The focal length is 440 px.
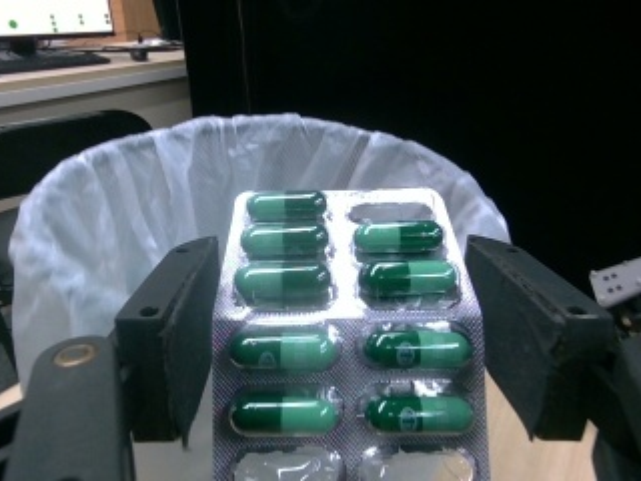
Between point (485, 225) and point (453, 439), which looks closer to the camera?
point (453, 439)

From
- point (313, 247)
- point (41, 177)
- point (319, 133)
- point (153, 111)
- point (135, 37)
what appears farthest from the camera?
point (135, 37)

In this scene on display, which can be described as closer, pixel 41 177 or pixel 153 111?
pixel 41 177

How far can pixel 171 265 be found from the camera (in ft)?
0.277

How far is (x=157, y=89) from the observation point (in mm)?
1671

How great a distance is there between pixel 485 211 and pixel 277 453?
0.170 m

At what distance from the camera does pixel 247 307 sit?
85 millimetres

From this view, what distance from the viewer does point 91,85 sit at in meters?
1.445

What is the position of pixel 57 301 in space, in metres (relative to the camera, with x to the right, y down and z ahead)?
(-0.093, 0.021, 0.148)

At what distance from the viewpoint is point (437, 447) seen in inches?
3.23

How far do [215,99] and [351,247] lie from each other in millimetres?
1633

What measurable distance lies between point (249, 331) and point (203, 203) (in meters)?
0.253

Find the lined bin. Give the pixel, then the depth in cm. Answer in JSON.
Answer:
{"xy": [125, 201], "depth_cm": 26.9}

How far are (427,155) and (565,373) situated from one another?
0.730ft

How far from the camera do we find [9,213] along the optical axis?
3.867 feet

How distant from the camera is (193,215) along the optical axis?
310 millimetres

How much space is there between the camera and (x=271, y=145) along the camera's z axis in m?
0.327

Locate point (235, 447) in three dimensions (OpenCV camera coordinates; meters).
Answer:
(-0.016, 0.039, 0.081)
